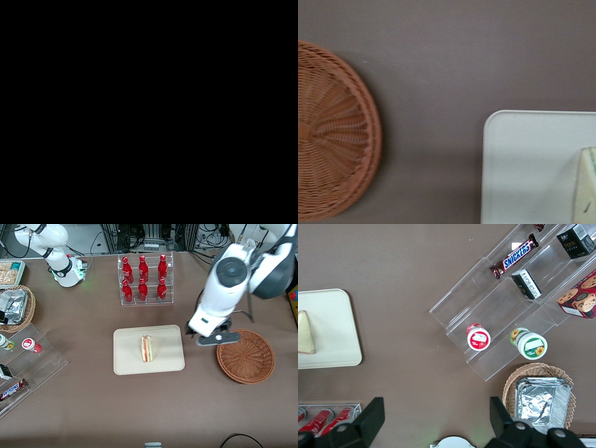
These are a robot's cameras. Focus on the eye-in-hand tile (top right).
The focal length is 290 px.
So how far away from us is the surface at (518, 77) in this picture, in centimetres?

I'd estimate 49.3 centimetres.

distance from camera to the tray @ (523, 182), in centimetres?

The camera is 49.9 centimetres from the tray @ (523, 182).

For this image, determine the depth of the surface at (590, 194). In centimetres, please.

That's 44.3 centimetres.

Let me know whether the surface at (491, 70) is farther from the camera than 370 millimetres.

Yes

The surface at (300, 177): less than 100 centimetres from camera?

Yes

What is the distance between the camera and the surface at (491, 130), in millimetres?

Its depth is about 498 millimetres.

